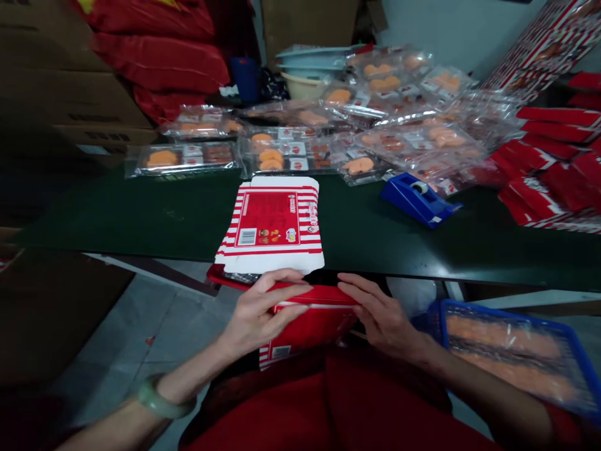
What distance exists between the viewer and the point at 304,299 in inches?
8.87

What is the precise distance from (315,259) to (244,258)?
0.352ft

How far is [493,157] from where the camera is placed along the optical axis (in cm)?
47.3

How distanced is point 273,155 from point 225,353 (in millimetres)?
485

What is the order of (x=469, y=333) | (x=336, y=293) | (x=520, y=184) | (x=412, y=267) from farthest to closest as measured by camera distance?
(x=469, y=333) > (x=520, y=184) > (x=412, y=267) > (x=336, y=293)

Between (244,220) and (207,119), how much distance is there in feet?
1.569

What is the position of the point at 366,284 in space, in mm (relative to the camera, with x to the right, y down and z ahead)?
(81, 96, 234)

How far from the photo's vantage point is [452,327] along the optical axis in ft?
2.211

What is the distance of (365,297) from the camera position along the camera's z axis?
8.72 inches

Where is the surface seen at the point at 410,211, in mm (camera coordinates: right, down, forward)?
(224, -37, 382)

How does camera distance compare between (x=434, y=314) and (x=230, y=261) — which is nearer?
(x=230, y=261)

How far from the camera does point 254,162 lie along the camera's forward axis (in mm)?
482

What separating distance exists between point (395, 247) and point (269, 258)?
219 mm

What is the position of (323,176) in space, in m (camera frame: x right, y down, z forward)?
(0.056, -0.151, 0.468)

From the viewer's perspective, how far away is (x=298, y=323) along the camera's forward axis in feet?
0.832

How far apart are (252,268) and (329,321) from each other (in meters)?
0.143

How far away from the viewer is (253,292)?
23.5cm

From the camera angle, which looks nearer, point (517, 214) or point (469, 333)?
point (517, 214)

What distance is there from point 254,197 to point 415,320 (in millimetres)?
931

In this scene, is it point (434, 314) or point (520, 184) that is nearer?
point (520, 184)

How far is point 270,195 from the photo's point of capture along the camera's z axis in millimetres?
412

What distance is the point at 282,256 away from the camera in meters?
0.314

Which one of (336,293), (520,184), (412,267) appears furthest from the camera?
(520,184)
